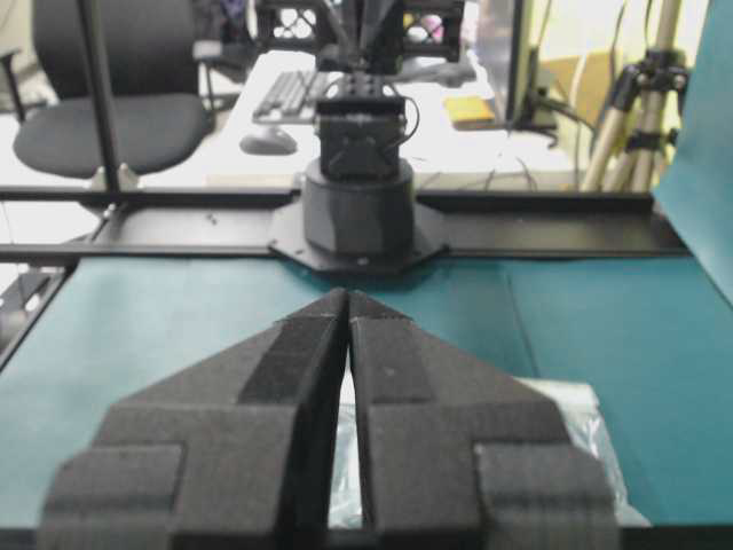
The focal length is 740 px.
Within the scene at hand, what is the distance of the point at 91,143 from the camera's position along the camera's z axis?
1.544 metres

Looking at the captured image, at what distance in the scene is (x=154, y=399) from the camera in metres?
0.093

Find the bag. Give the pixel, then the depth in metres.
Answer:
(573, 419), 0.081 metres

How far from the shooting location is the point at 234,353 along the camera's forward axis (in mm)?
113

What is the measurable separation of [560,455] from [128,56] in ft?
6.216

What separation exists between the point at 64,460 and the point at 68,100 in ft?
6.278

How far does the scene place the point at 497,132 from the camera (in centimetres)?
118.3

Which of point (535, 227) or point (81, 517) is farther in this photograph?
point (535, 227)

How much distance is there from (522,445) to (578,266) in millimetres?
728

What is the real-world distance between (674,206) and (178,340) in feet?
1.881

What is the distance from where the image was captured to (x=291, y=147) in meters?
1.092

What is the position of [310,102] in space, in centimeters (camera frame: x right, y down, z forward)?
(-8.5, -30.7, 124.8)

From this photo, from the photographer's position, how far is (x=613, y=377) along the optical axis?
61.5cm

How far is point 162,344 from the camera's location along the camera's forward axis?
64.0cm

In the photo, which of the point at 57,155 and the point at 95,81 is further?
the point at 57,155

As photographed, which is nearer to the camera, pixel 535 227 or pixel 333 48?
pixel 333 48

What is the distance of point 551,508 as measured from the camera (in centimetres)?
7.7

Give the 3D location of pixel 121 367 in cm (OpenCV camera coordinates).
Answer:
(-19.7, 6.7, 61.2)
